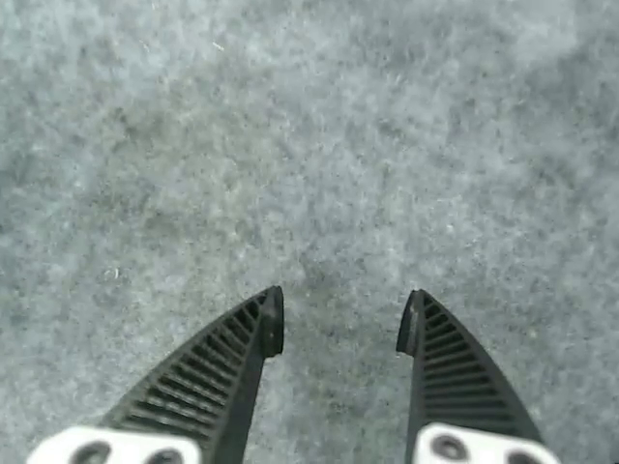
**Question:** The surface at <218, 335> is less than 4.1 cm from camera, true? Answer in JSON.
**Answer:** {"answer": false}

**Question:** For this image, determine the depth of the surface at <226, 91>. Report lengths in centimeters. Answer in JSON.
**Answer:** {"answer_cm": 14.3}

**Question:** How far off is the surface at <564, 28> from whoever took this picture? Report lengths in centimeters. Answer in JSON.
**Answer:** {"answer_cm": 14.4}

